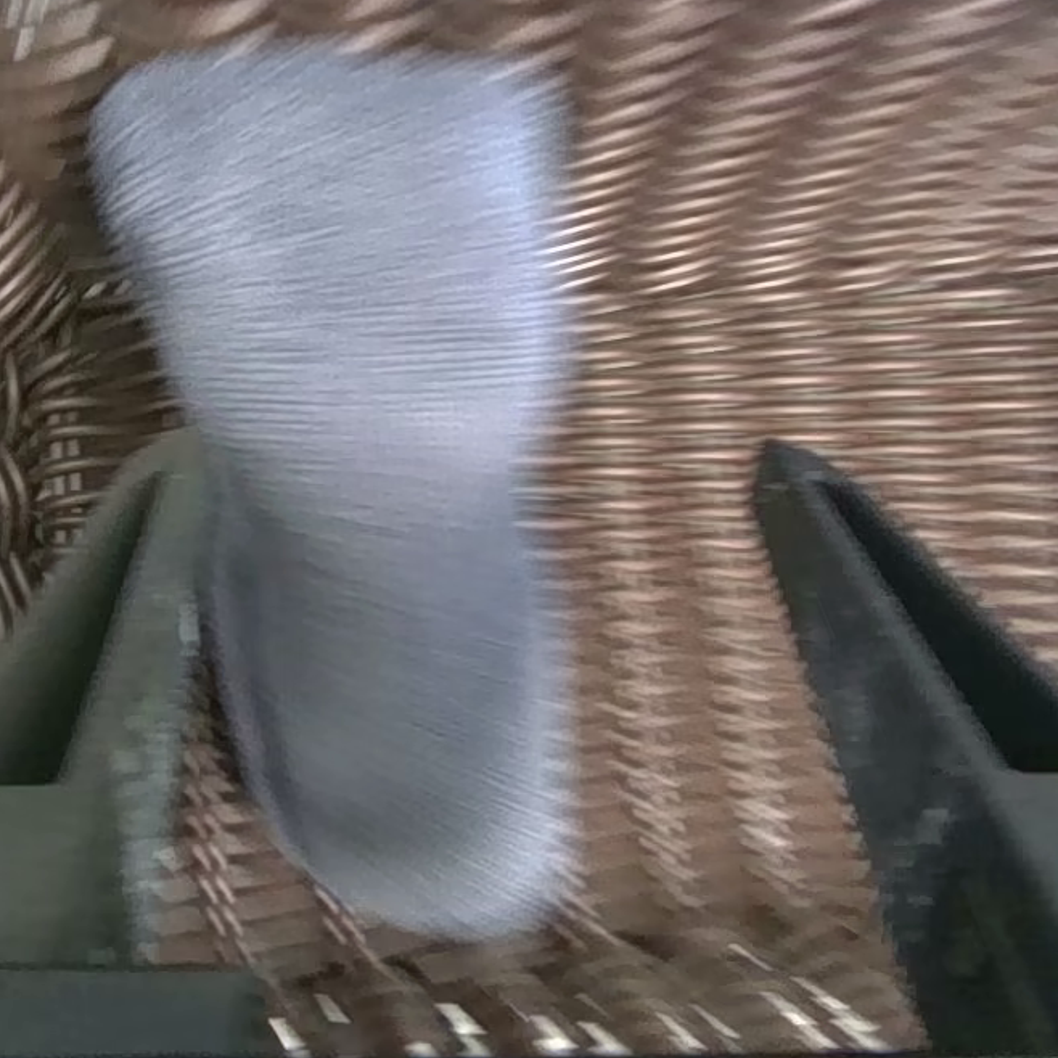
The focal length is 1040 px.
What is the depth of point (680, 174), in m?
0.172
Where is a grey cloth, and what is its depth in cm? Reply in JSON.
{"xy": [322, 180], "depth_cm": 13.3}
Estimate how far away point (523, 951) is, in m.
0.192
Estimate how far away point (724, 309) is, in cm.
21.4
